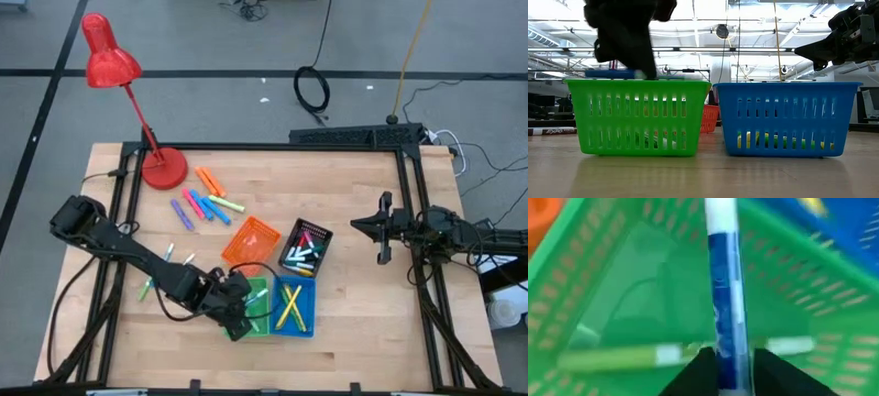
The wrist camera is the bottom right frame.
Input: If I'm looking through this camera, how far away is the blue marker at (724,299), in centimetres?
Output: Approximately 9.8 centimetres.
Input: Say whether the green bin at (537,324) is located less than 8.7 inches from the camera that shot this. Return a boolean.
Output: True
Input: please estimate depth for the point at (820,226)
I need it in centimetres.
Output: Approximately 14.1 centimetres.
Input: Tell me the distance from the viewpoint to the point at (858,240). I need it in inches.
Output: Approximately 8.1 inches.
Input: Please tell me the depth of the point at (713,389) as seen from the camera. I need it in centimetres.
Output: Approximately 7.9 centimetres.
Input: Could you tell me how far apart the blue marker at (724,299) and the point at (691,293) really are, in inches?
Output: Approximately 3.4 inches.
